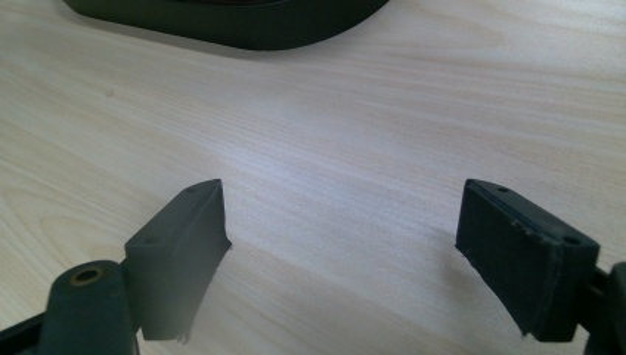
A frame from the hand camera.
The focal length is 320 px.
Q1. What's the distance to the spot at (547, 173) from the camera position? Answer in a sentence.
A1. In this image, the depth of the spot at (547, 173) is roughly 12.2 cm.

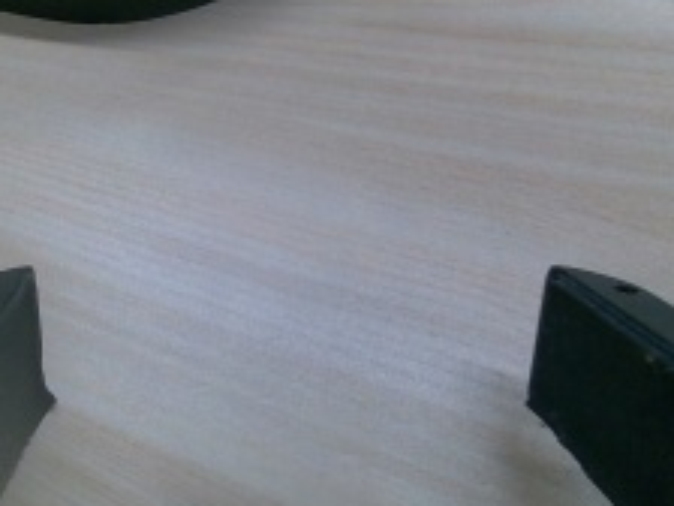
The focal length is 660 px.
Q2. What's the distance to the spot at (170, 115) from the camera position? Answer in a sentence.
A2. In this image, the depth of the spot at (170, 115) is roughly 16.1 cm.

